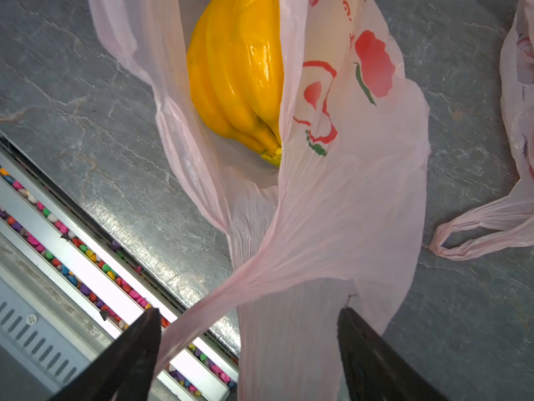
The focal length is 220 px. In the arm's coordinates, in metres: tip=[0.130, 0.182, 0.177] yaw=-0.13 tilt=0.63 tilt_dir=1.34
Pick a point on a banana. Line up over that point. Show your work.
Banana: at (238, 110)
Going straight down, the gripper lands at: (238, 267)
Offset right in the image ≈ -0.004 m
Offset up in the image ≈ 0.130 m
Image right, in the arm's axes = (cos(yaw), sin(yaw)) = (cos(-0.13), sin(-0.13)) = (0.992, -0.130)
Image up, in the arm's axes = (-sin(yaw), cos(yaw)) = (0.130, 0.992)
Move = offset right × image right + offset up × image up = -0.004 × (0.992, -0.130) + 0.130 × (0.130, 0.992) = (0.013, 0.129) m
Target = tip + move = (0.130, 0.182) + (0.013, 0.129) = (0.143, 0.311) m
Distance to move = √(0.013² + 0.129²) = 0.130 m
Already lined up (within 0.02 m)? 0.130 ≥ 0.02, so no
